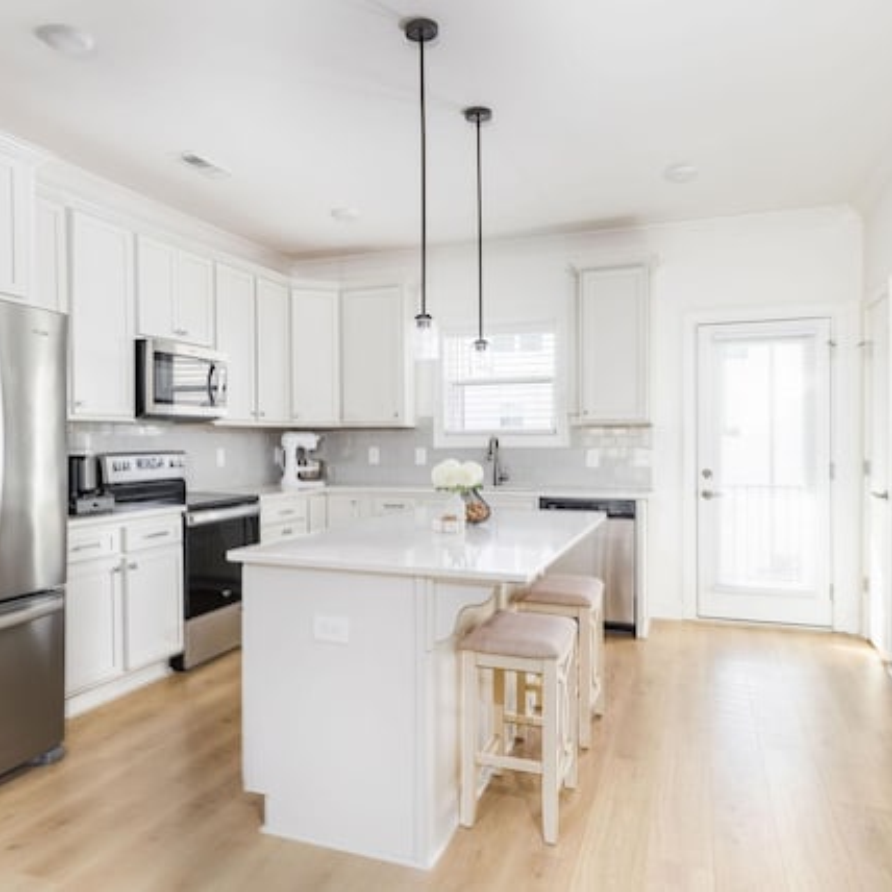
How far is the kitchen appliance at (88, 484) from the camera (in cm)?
359.4
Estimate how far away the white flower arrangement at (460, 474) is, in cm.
293.9
